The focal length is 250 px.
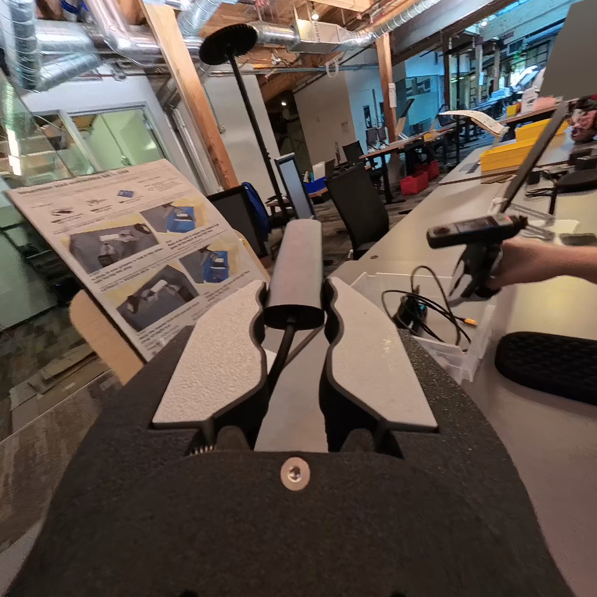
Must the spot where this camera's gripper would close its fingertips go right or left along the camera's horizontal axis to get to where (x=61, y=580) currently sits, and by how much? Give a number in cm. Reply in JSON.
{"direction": "left", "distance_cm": 3.4}

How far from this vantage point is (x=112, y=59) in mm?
2685

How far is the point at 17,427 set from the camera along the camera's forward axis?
205.2 cm

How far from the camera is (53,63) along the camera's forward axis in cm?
237.5

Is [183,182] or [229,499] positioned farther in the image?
[183,182]

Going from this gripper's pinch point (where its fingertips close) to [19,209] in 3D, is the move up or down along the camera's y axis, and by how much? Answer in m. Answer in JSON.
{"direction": "up", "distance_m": 0.136}

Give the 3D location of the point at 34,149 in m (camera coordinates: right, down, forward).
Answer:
(-2.501, -1.415, 2.377)

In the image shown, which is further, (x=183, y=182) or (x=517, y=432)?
(x=183, y=182)

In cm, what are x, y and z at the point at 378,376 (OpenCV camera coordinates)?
(2.4, 2.3, 7.5)

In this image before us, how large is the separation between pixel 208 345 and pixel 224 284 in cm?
45.8

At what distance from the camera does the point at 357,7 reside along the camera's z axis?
14.118 ft

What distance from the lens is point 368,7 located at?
4.405 m

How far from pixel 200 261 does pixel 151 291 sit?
0.107m

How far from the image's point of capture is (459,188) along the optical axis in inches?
61.95

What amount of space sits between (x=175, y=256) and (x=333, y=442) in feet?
1.432

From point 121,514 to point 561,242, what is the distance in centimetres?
111.4

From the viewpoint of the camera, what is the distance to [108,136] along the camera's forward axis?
3.981 meters

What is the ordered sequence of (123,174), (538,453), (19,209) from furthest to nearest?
1. (123,174)
2. (19,209)
3. (538,453)

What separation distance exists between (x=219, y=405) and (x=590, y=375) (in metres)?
0.550

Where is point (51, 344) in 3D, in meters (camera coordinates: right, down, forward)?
(-3.560, 0.657, 3.614)

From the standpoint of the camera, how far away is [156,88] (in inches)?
142.72

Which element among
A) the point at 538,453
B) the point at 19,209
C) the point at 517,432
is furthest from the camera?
the point at 19,209

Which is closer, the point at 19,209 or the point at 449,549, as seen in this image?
the point at 449,549

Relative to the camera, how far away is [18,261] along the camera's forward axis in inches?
195.16

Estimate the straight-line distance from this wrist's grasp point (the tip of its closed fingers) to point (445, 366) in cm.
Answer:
39.8

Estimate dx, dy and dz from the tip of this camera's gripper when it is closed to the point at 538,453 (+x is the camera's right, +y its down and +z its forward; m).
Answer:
(0.313, 0.211, 0.182)

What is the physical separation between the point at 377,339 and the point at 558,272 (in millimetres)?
443
